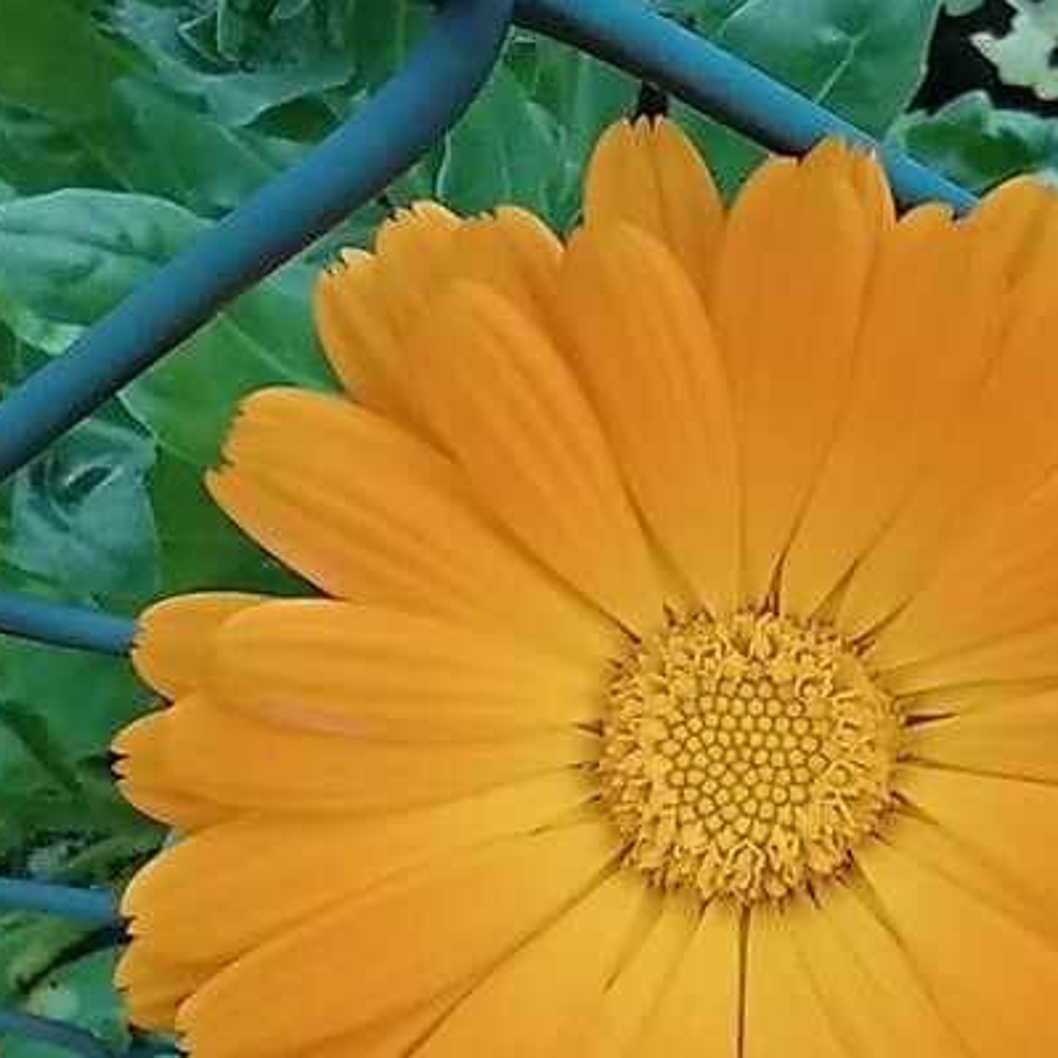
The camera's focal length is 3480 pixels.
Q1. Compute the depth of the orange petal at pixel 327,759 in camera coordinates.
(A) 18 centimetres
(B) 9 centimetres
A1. A

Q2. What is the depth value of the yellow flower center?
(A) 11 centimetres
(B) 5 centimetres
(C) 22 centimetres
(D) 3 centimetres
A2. C

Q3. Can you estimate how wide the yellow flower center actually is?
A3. 2 centimetres

